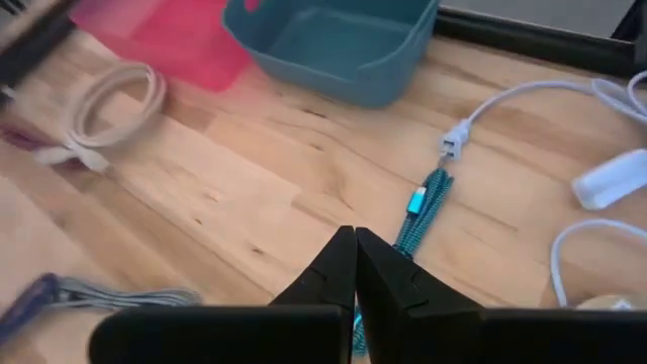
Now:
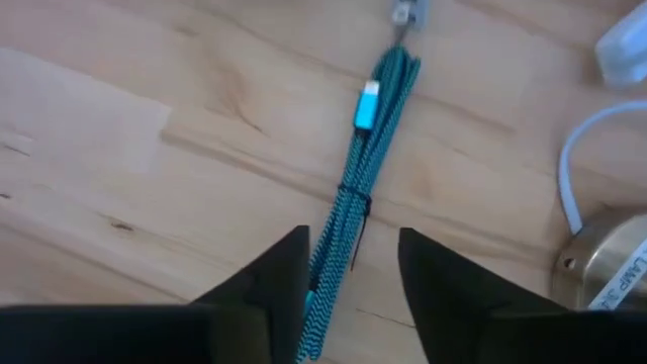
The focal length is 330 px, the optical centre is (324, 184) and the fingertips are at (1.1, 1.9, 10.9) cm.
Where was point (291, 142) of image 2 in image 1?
[367, 216]
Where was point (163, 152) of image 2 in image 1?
[292, 213]
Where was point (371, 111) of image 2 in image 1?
[419, 203]
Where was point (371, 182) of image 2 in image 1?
[414, 246]
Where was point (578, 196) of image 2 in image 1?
[566, 282]
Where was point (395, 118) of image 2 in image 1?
[434, 210]
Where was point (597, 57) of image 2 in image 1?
[574, 188]
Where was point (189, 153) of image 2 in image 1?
[306, 215]
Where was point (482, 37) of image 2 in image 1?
[497, 170]
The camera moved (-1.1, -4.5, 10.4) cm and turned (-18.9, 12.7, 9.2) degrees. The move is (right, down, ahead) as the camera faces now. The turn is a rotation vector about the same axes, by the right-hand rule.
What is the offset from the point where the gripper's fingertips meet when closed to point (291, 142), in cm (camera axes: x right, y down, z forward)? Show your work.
Match in image 1: (367, 216)
Lens distortion: small
Corrected for the turn = (367, 216) rotated by (18.9, -12.7, -9.2) degrees = (289, 104)
Disparity in y = 104 - 142 = -38 px
Pixels from centre = 104 - 184 = -80 px
Depth = (focal length × move down - pixels from centre × move ahead) / disparity = (330 × (-4.5) - (-80) × 10.4) / (-38) = (-1485 - (-832)) / (-38) = -653 / (-38) = 17.2 cm
Right of the camera = (x - centre x) × depth / focal length = (291 - 324) × 17.2 / 330 = -1.7 cm
Down from the camera = (y - centre y) × depth / focal length = (142 - 184) × 17.2 / 330 = -2.2 cm
From the fingertips = (right, down, depth) - fingertips = (-1.7, -2.2, 17.2) - (1.1, 1.9, 10.9) = (-2.8, -4.1, 6.3) cm
Between the fingers? no
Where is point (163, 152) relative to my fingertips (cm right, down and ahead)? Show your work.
Match in image 1: (292, 213)
Lens distortion: small
Corrected for the turn = (292, 213) rotated by (18.9, -12.7, -9.2) degrees = (210, 113)
Disparity in x = 210 - 163 = 47 px
Pixels from centre = 210 - 324 = -114 px
Depth = (focal length × move right - pixels from centre × move ahead) / disparity = (330 × (-1.1) - (-114) × 10.4) / 47 = (-363 - (-1185.6)) / 47 = 822.6 / 47 = 17.5 cm
Right of the camera = (x - centre x) × depth / focal length = (163 - 324) × 17.5 / 330 = -8.5 cm
Down from the camera = (y - centre y) × depth / focal length = (152 - 184) × 17.5 / 330 = -1.7 cm
From the fingertips = (right, down, depth) - fingertips = (-8.5, -1.7, 17.5) - (1.1, 1.9, 10.9) = (-9.6, -3.6, 6.6) cm
Between the fingers? no
